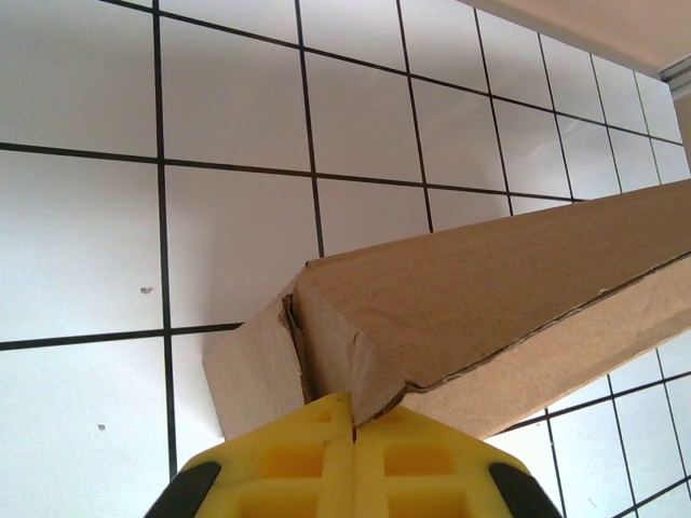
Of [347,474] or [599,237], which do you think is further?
[599,237]

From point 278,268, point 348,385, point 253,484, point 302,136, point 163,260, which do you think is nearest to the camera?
point 253,484

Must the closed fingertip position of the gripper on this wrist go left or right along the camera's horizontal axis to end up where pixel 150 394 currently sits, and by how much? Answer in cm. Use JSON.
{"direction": "left", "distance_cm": 10.3}

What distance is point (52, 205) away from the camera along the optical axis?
0.220 meters

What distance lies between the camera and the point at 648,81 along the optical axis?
0.590 m

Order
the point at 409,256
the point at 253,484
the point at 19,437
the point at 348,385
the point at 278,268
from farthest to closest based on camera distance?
the point at 278,268 > the point at 19,437 > the point at 409,256 > the point at 348,385 > the point at 253,484

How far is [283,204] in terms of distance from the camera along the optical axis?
0.284 meters

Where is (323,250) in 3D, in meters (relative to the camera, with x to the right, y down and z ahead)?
(-0.014, -0.007, 0.291)

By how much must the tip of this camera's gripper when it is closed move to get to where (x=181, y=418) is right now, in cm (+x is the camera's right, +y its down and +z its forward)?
(-8.9, 5.1, 13.6)

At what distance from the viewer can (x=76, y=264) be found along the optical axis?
0.721 ft

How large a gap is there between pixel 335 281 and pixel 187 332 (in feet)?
0.537

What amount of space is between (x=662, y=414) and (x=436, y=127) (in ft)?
1.269

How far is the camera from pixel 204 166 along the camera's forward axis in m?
0.263

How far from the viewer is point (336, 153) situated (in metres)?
0.312

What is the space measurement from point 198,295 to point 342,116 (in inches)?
6.74

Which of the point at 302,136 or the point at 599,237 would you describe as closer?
the point at 599,237

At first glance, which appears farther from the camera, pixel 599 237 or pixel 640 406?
pixel 640 406

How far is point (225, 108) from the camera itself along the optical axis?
0.277m

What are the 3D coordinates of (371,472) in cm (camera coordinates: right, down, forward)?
(0.4, 3.1, 6.2)

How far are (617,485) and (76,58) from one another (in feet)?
1.761

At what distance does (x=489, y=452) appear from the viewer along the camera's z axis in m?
0.067

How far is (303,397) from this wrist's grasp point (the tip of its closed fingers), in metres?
0.022

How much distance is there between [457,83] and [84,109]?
1.001ft

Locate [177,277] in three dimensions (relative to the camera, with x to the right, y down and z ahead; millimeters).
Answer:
(-94, 9, 243)

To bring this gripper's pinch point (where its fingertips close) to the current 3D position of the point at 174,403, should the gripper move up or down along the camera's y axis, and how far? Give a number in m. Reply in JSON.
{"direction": "down", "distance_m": 0.042}

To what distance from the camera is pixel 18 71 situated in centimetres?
22.4

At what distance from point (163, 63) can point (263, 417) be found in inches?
8.91
